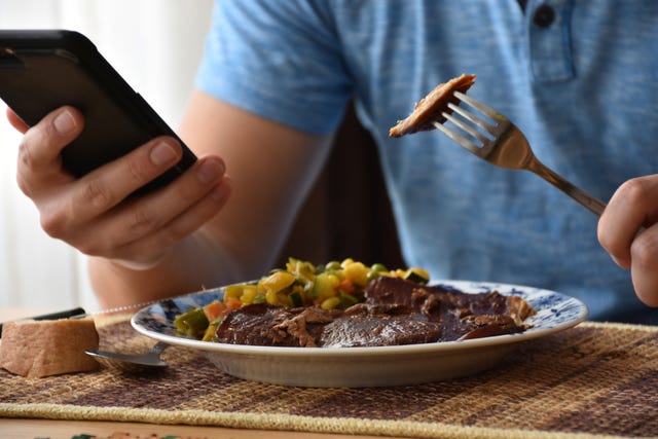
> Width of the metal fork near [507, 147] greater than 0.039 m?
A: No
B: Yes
A
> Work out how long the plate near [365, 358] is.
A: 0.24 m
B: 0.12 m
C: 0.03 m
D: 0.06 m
A
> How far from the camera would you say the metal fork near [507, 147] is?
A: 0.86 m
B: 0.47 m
A
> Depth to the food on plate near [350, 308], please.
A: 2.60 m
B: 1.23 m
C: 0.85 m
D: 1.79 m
C
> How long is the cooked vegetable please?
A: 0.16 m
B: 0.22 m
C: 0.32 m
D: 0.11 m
A
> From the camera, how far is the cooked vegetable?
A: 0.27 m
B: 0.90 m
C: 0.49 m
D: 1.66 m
B
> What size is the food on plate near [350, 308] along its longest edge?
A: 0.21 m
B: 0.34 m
A
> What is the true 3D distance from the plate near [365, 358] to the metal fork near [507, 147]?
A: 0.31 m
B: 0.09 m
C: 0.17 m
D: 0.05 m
C
